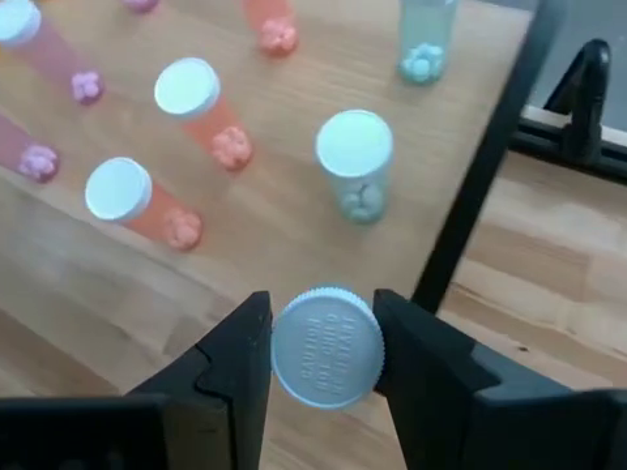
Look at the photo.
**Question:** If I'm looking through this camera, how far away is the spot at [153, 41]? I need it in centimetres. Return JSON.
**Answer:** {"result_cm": 25.7}

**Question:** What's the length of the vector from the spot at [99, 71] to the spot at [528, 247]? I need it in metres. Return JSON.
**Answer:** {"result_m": 0.330}

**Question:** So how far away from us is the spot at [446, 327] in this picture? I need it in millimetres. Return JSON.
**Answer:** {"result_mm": 84}

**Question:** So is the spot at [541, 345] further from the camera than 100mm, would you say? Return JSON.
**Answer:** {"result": true}

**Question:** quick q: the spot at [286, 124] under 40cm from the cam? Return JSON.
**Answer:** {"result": true}

